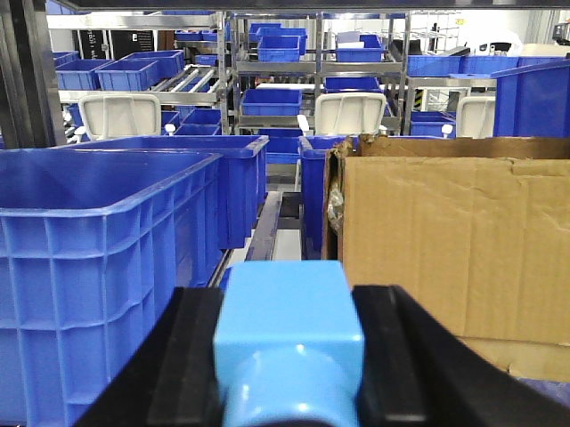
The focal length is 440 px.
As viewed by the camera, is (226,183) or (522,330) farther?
(226,183)

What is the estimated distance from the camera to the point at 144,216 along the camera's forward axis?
0.340 meters

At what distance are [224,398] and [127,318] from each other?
268 millimetres

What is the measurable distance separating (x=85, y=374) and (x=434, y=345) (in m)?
0.293

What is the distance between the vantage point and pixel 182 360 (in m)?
0.083

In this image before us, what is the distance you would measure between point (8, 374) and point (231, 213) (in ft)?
1.476

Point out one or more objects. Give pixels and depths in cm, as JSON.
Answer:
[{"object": "blue bin", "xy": [99, 257], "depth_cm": 29.0}, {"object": "light-blue plastic block", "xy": [288, 329], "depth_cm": 8.8}]

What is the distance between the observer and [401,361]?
85 millimetres

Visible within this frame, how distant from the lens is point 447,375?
7.5 centimetres

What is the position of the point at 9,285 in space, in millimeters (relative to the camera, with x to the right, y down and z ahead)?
(-179, 57, 289)

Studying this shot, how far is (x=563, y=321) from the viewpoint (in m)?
0.359

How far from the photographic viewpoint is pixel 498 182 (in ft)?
1.106

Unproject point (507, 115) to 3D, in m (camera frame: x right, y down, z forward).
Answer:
(0.477, -0.178, 0.936)

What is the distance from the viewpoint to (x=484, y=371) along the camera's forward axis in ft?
0.253

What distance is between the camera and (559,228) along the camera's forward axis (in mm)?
342

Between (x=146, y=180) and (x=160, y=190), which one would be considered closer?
(x=160, y=190)

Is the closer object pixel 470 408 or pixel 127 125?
pixel 470 408
